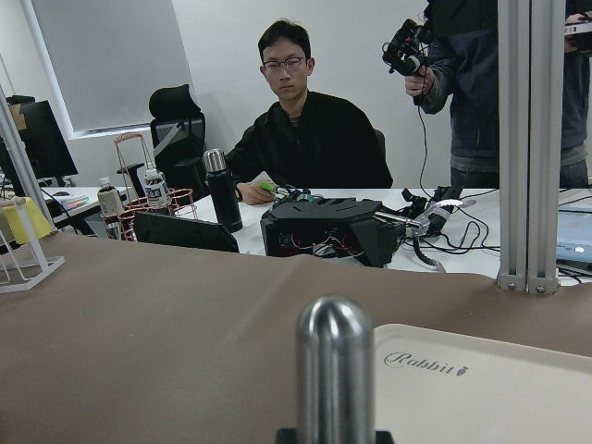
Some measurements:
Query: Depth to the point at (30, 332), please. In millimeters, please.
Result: 694mm.
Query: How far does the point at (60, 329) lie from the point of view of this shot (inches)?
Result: 27.0in.
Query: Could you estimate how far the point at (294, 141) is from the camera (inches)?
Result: 64.1in.
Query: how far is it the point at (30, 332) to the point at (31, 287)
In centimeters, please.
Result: 21.1cm.
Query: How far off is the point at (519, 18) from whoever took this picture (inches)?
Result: 17.6in.
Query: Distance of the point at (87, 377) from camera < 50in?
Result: Yes.
